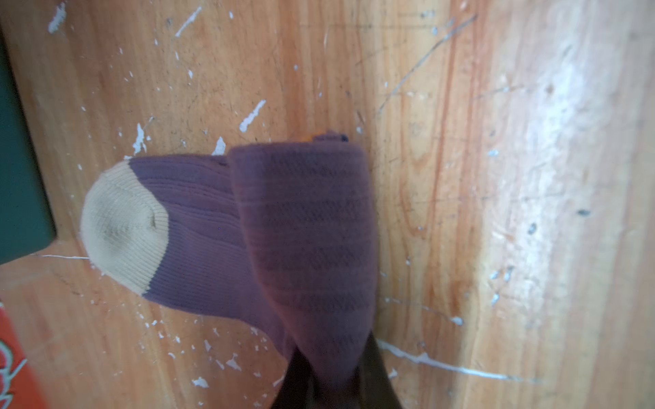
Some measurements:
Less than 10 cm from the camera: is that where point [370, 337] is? Yes.
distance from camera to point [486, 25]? Around 6.6 cm.
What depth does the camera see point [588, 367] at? Point [588, 367] sits about 7.6 cm away.
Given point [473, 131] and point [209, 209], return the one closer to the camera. I'd say point [473, 131].
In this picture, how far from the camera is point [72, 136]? Looks like 16.9 cm.
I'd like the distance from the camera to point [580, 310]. It's roughly 7.3 cm from the lens.
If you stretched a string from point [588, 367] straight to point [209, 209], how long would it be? Approximately 15.8 cm.
